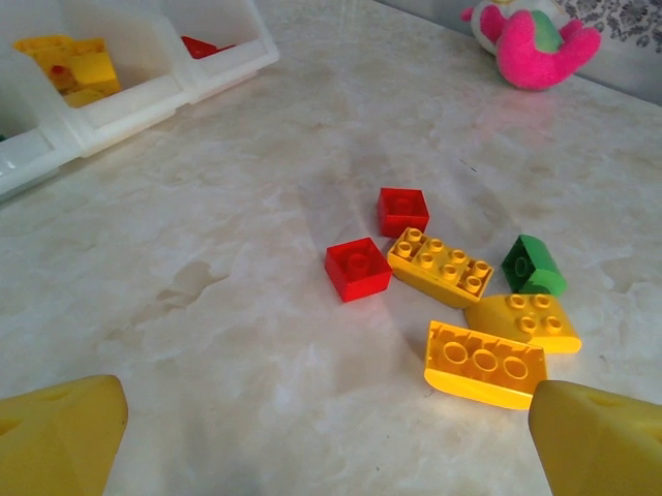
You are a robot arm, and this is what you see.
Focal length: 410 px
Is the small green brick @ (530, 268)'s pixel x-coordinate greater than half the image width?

yes

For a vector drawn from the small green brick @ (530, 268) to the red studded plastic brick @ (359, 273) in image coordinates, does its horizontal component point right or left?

left

